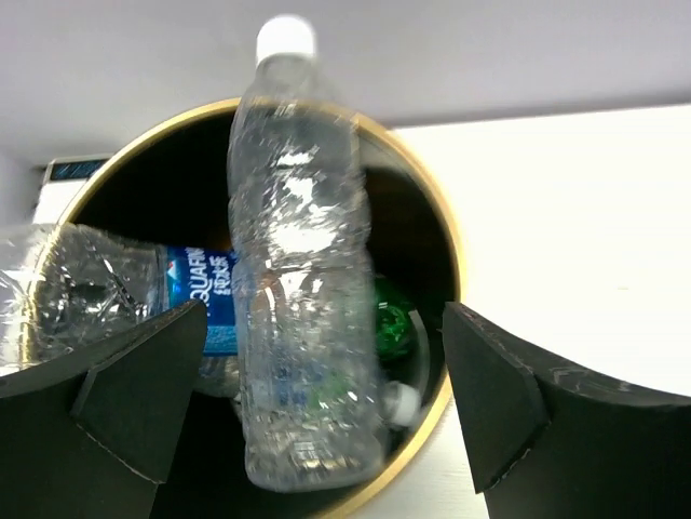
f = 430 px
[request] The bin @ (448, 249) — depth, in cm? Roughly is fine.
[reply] 19 cm
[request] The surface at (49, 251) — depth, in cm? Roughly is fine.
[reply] 22 cm
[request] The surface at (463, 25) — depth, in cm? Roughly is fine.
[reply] 40 cm
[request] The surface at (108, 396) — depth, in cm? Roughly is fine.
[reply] 9 cm
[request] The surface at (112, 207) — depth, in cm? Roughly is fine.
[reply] 25 cm
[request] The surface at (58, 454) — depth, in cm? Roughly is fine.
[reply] 7 cm
